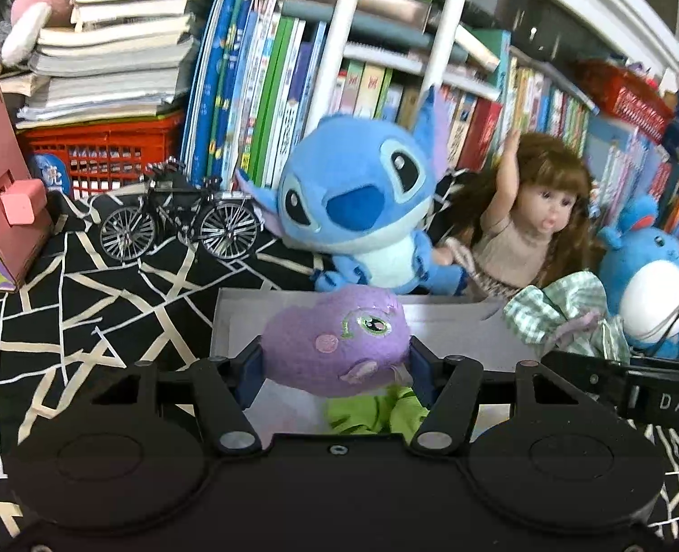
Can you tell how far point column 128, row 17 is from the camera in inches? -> 8.6 inches
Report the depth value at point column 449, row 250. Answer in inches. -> 15.6 inches
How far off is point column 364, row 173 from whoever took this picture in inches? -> 10.1 inches
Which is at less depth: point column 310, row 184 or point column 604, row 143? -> point column 310, row 184
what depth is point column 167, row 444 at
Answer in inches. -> 2.1 inches
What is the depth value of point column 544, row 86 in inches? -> 15.0 inches
